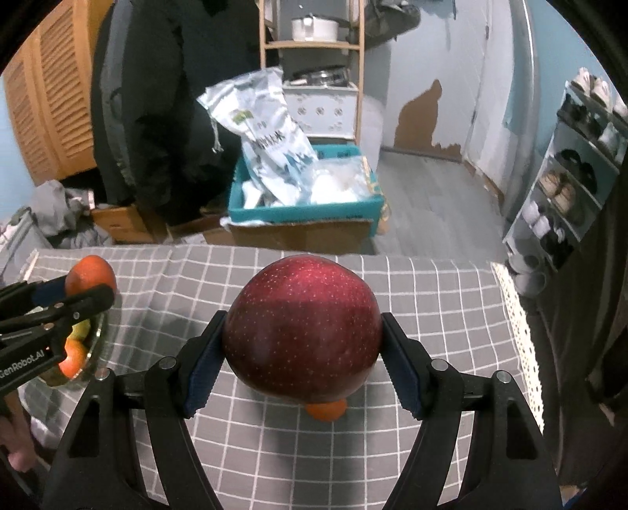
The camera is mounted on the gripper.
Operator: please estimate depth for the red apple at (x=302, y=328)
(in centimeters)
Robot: The z-distance from the camera to the red apple at (x=302, y=328) is 7.7 cm.
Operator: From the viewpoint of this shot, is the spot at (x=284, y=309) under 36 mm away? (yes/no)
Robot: no
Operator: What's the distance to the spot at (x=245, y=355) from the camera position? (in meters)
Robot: The spot at (x=245, y=355) sits 0.080 m from the camera.
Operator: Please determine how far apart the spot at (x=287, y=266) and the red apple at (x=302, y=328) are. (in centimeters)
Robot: The Euclidean distance from the spot at (x=287, y=266) to the red apple at (x=302, y=328) measures 2.7 cm.
